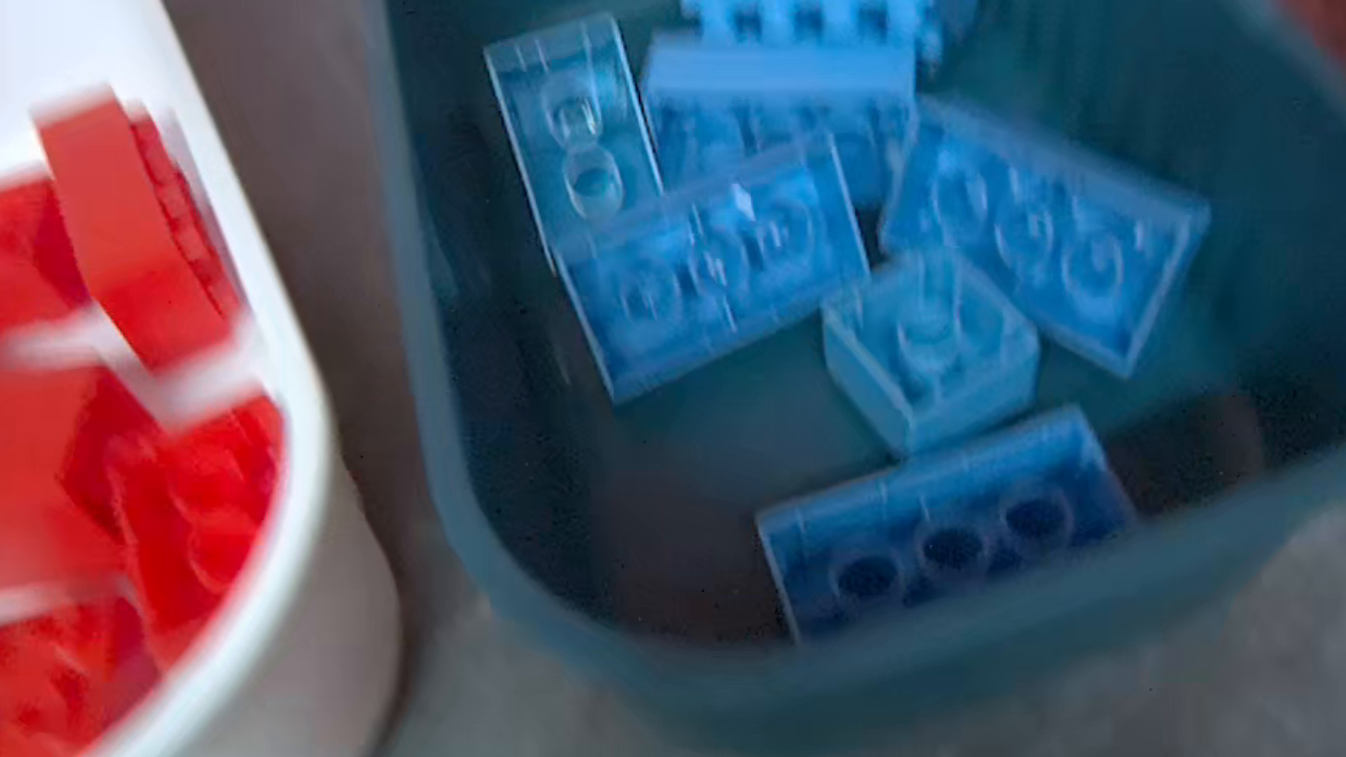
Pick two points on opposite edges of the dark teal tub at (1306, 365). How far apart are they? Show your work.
Real size ≈ 16.4 cm
Edges: (411, 363), (1305, 38)
Size in pixels = √((1305 − 411)² + (363 − 38)²) = 951 px
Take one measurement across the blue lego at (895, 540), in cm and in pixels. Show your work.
Real size ≈ 6.3 cm
Edges: (776, 581), (1108, 468)
Size in pixels = √((1108 − 776)² + (581 − 468)²) = 351 px
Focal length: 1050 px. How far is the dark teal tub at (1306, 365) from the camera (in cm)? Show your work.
Depth = focal length × real size ÷ size in pixels = 1050 × 16.4 ÷ 951 = 18.1 cm
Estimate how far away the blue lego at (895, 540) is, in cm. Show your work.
Depth = focal length × real size ÷ size in pixels = 1050 × 6.3 ÷ 351 = 18.8 cm
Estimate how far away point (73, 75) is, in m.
0.280
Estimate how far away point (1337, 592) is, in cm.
20.3
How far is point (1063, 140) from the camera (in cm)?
26.6
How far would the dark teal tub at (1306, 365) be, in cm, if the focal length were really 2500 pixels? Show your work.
Depth = focal length × real size ÷ size in pixels = 2500 × 16.4 ÷ 951 = 43.1 cm
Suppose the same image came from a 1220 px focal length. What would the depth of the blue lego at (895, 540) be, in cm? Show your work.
Depth = focal length × real size ÷ size in pixels = 1220 × 6.3 ÷ 351 = 21.9 cm
